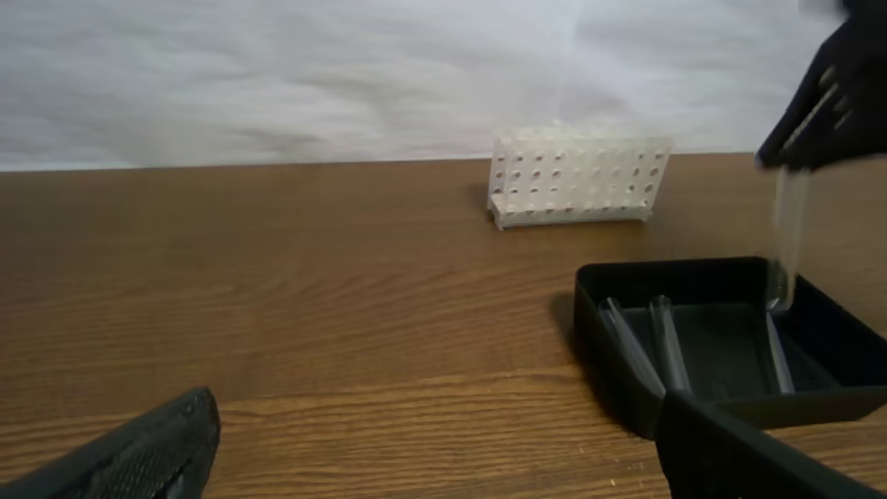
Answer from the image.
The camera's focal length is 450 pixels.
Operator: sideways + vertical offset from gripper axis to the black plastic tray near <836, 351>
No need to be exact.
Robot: Right by 11 in, then down by 5 in
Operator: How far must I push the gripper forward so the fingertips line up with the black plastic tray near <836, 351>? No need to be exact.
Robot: 7 in
